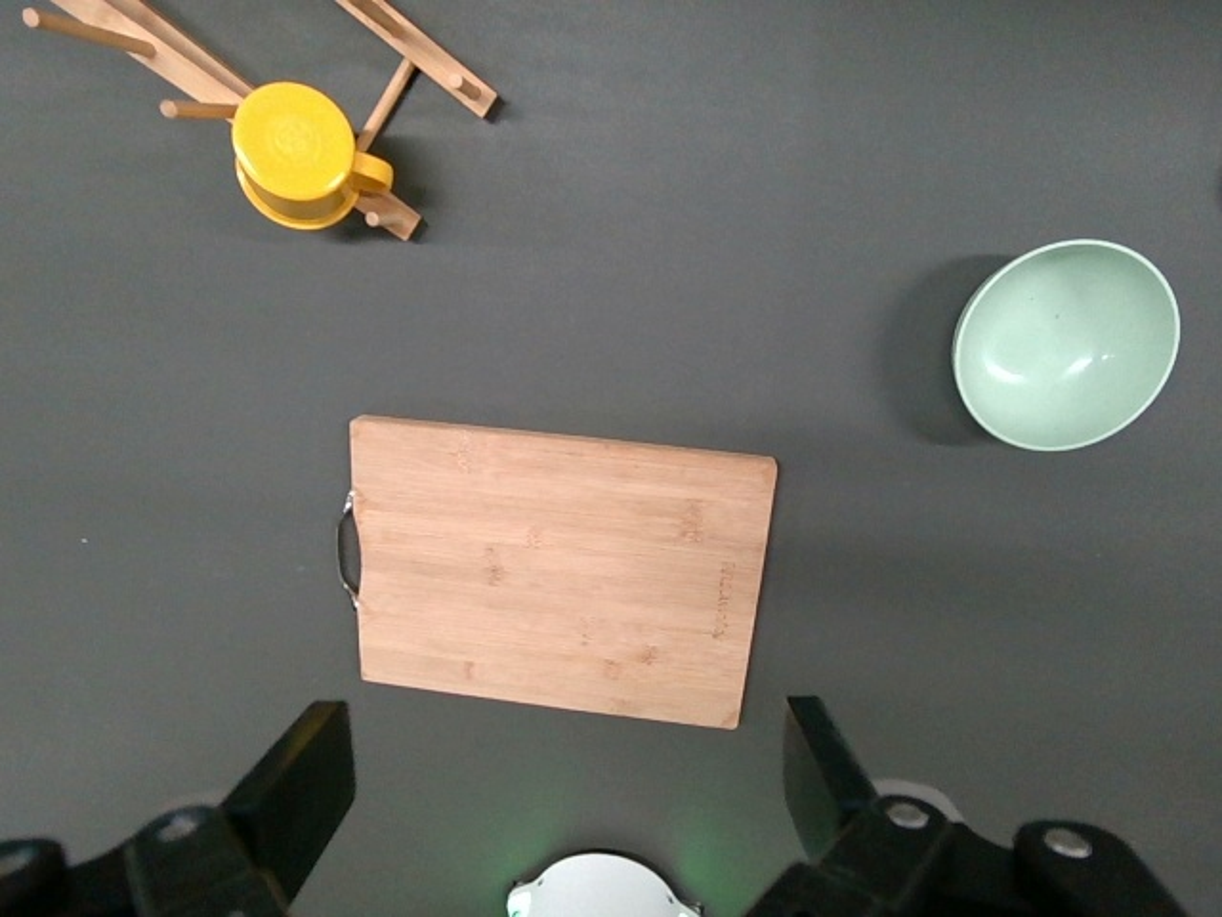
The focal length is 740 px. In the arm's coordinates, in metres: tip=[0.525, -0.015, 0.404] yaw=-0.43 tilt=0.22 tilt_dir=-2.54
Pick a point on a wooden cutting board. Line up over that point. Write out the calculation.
Wooden cutting board: at (554, 572)
Going straight down, the gripper lands at: (666, 397)
Gap right in the image ≈ -0.090 m
Gap up in the image ≈ -0.140 m
Image right, in the arm's axes = (cos(yaw), sin(yaw)) = (cos(-0.43), sin(-0.43)) = (0.909, -0.417)
Image up, in the arm's axes = (-sin(yaw), cos(yaw)) = (0.417, 0.909)
Move = gap right × image right + gap up × image up = -0.090 × (0.909, -0.417) + (-0.140) × (0.417, 0.909) = (-0.140, -0.090) m
New position = tip + move = (0.525, -0.015) + (-0.140, -0.090) = (0.385, -0.105) m
Length of the move = √((-0.140)² + (-0.090)²) = 0.166 m
Lined up to begin with (within 0.02 m)? 0.166 ≥ 0.02, so no
